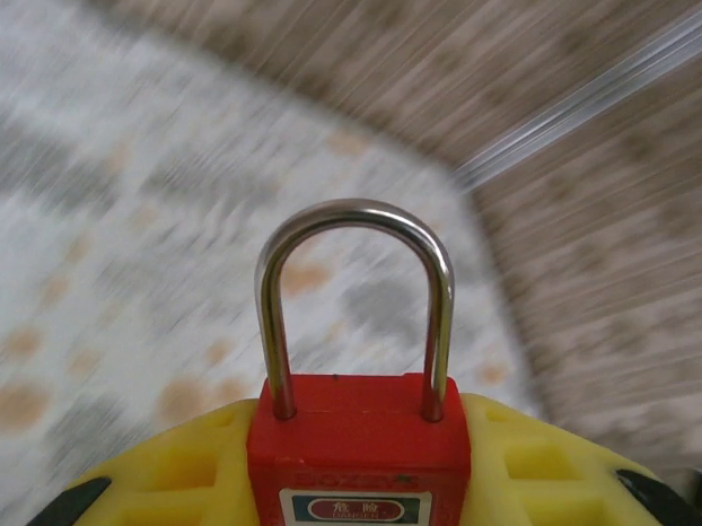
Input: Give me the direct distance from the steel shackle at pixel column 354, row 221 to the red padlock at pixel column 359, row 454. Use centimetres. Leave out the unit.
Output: 3.8
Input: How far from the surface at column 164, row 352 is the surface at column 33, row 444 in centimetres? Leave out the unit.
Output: 10.0
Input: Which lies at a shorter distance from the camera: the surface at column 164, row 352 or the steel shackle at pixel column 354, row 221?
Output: steel shackle at pixel column 354, row 221
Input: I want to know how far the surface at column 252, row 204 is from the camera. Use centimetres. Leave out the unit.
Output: 47.6
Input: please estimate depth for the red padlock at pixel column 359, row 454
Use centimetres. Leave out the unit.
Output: 7.1
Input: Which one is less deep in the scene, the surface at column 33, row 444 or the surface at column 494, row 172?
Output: surface at column 33, row 444
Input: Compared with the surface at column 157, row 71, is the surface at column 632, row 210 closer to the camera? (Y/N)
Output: N
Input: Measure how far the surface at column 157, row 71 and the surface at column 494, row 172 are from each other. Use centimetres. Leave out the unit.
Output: 66.6
